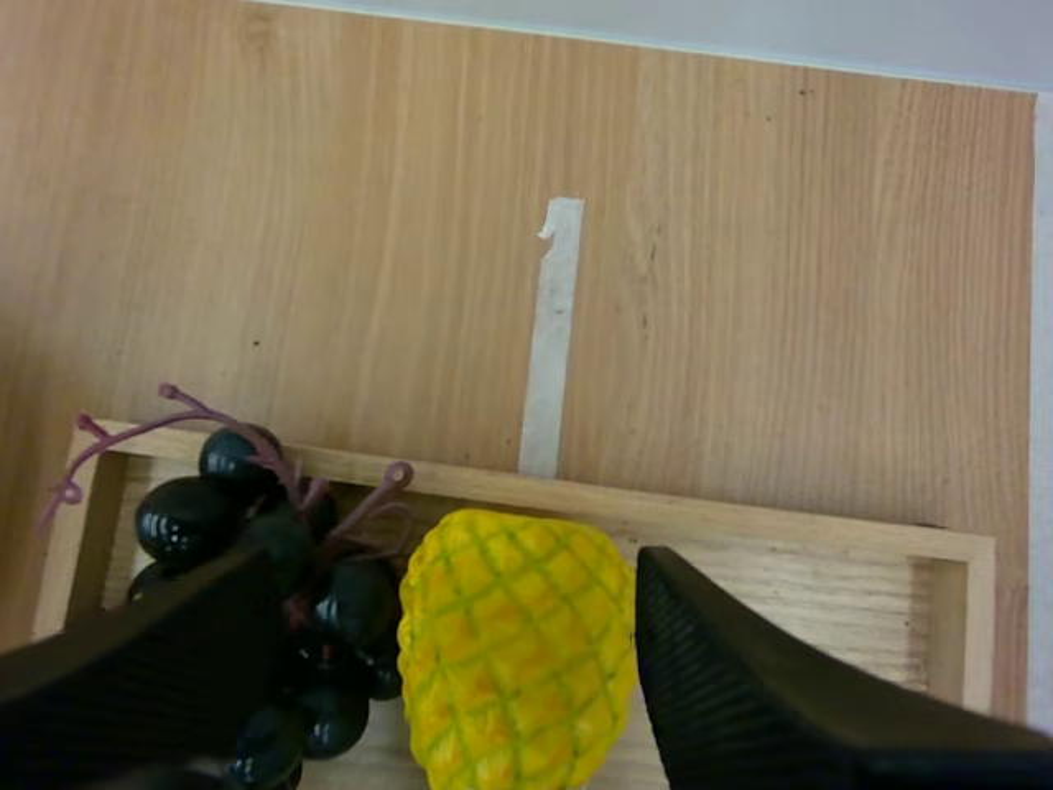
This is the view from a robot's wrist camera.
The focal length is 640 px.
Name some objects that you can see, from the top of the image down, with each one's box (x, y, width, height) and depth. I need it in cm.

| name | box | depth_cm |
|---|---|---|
| white tape strip | [518, 198, 66, 279] | 20.4 |
| dark grape bunch | [44, 385, 369, 405] | 15.2 |
| wooden tray | [35, 430, 960, 360] | 19.1 |

